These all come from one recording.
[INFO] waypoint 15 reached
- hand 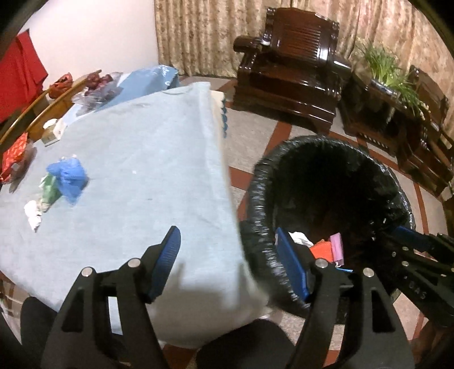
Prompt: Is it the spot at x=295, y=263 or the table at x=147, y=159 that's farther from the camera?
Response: The table at x=147, y=159.

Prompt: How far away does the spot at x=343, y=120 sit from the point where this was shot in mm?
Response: 1301 mm.

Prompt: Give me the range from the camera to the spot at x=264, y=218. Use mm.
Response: 210 mm.

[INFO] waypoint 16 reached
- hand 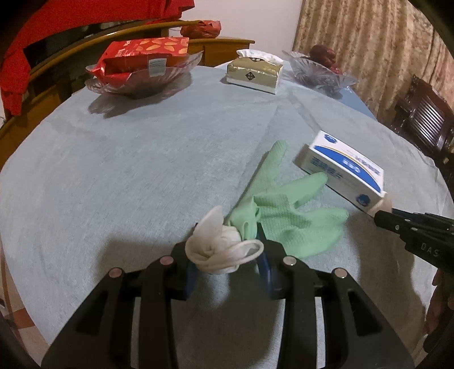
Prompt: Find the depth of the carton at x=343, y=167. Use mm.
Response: 152 mm.

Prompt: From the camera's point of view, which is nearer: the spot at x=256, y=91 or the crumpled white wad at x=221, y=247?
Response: The crumpled white wad at x=221, y=247.

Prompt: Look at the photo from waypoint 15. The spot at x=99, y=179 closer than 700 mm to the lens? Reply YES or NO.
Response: YES.

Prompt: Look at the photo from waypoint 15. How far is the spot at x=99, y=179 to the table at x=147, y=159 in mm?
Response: 117 mm.

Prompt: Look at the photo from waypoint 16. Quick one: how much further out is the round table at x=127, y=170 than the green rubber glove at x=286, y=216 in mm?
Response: 37 mm.

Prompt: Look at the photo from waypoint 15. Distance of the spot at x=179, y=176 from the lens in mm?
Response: 281 mm.

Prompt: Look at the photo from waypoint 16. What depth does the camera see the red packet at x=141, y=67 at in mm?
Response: 194 mm.

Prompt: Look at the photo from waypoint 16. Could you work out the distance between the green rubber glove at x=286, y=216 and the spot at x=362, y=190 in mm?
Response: 98 mm.

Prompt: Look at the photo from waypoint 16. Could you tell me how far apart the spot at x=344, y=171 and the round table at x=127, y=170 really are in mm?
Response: 232 mm.

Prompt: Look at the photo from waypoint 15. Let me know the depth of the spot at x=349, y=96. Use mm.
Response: 1185 mm.

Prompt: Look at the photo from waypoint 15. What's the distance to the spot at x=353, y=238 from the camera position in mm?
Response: 336 mm.

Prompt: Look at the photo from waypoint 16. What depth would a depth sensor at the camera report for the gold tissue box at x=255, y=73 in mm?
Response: 312 mm.

